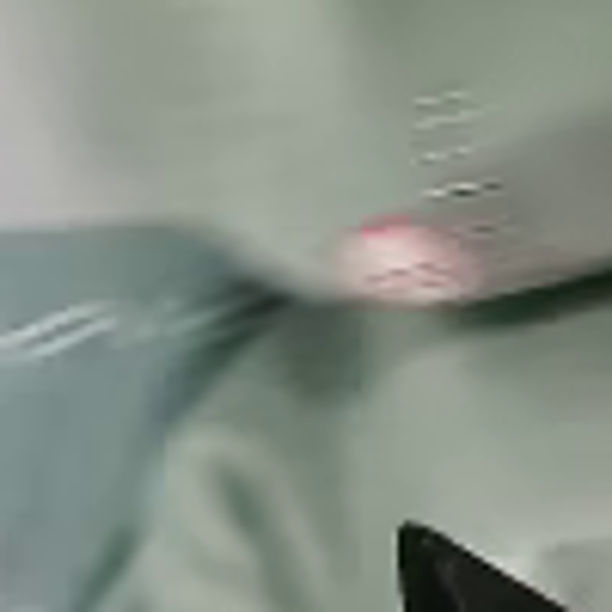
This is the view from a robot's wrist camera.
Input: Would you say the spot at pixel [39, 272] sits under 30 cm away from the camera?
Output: yes
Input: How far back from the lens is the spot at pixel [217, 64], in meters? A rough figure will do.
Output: 0.24 m
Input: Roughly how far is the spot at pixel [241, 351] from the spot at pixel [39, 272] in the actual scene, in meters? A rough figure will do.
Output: 0.04 m
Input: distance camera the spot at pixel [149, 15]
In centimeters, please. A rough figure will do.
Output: 23 cm
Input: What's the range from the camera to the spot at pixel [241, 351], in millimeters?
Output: 263 mm
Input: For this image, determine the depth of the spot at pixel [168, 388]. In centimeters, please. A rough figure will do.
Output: 26 cm
